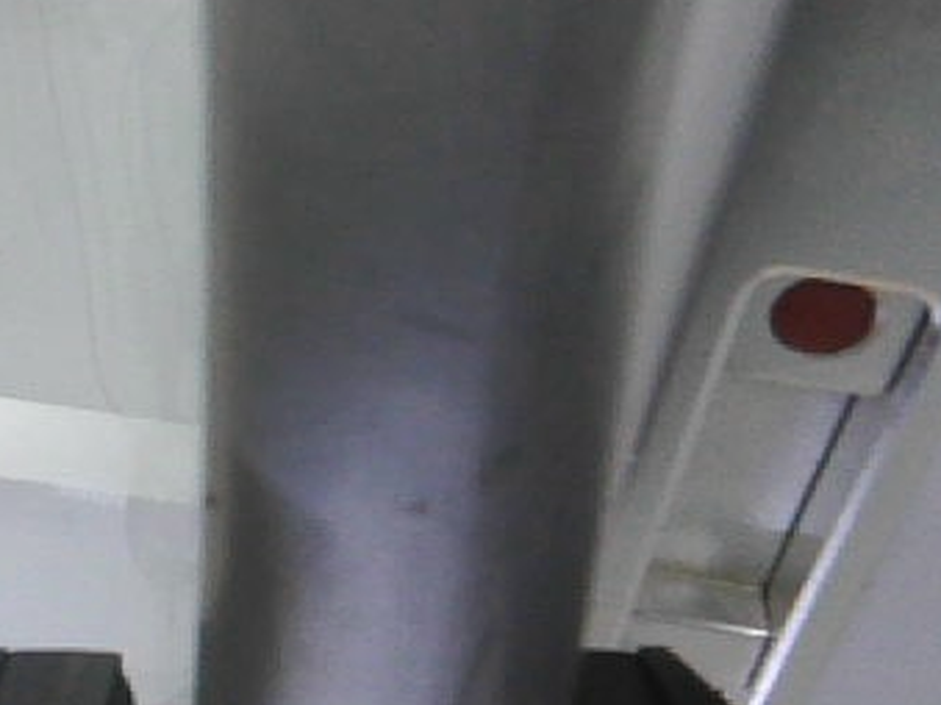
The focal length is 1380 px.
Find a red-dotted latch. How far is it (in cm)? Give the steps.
Position in the image: (806, 315)
Edges: (736, 317), (914, 346)
Size in the image = sqrt((914 - 736)^2 + (346 - 317)^2) = 180 px
Actual size ≈ 2.4 cm
Distance from the camera = focal length * actual size / size in the image = 1380 * 2.4 / 180 = 18.4 cm
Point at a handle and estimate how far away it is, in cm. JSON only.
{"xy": [398, 456], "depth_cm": 7.0}
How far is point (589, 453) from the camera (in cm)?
7.3
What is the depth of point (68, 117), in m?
0.21
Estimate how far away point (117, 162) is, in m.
0.22
